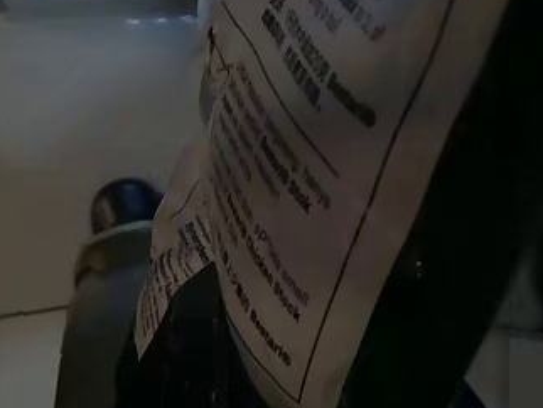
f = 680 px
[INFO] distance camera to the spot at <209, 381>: 75 millimeters
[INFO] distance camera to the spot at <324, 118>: 66 millimeters
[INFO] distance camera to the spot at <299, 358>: 70 millimeters
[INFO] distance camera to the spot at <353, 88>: 63 millimeters
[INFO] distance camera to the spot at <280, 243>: 72 millimeters
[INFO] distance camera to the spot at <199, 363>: 77 millimeters
